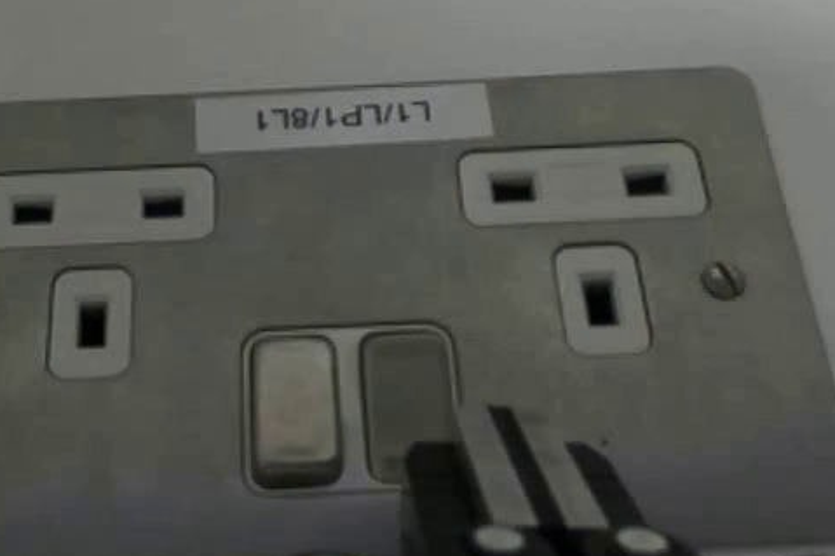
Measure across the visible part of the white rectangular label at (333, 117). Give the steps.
Physical size ≈ 5.1 cm
Edges: (196, 125), (490, 110)
Size in the image = √((490 - 196)² + (125 - 110)²) = 294 px
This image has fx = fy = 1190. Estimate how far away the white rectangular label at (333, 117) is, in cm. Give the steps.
Distance from the camera = focal length × physical size / size in the image = 1190 × 5.1 / 294 = 20.6 cm
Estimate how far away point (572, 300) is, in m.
0.189
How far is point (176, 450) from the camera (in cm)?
18.1
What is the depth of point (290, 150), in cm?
20.6
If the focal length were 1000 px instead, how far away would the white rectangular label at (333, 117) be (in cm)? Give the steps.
Distance from the camera = focal length × physical size / size in the image = 1000 × 5.1 / 294 = 17.3 cm
